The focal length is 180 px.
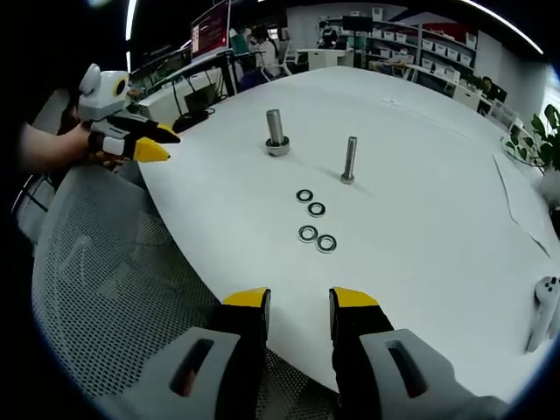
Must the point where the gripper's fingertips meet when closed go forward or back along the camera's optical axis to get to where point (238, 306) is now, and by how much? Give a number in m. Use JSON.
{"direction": "back", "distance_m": 0.045}

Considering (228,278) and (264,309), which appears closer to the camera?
(264,309)

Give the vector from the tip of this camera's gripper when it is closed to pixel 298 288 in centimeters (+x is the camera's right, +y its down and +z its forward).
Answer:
(-0.5, 1.3, 2.1)

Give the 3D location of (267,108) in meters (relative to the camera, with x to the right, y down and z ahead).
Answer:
(-0.061, -0.248, 0.410)

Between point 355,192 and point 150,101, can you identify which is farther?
point 150,101

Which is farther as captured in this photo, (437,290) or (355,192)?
(355,192)

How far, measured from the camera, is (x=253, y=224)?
7.73 inches

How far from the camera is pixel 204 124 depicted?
0.410 m

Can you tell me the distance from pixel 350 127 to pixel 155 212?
37.4 cm

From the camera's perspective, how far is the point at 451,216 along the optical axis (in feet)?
0.560

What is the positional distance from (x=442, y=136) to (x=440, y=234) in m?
0.290

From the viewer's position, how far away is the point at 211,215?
21.0 centimetres

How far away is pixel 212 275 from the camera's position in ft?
0.531

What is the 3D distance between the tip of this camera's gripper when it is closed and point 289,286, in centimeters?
3.0

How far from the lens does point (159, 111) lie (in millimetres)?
1484

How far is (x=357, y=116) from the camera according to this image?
1.123 feet

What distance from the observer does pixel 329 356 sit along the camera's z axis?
108mm

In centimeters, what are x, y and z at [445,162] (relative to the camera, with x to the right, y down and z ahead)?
(27.1, -8.2, 23.4)

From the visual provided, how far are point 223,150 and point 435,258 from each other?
1.143ft

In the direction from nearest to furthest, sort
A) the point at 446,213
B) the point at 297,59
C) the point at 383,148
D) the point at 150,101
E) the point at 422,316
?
the point at 422,316, the point at 446,213, the point at 383,148, the point at 150,101, the point at 297,59

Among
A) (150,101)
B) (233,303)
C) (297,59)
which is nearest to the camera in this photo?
(233,303)

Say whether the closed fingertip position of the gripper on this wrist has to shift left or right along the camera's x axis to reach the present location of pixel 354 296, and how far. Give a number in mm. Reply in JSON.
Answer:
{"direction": "right", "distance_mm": 23}

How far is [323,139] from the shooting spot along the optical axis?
0.290 meters

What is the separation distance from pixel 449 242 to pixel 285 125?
1.091 feet

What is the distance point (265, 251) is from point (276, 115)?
0.176 m

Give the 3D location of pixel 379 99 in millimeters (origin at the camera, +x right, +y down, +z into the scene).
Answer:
(251, -315, 421)

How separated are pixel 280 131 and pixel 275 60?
2262mm
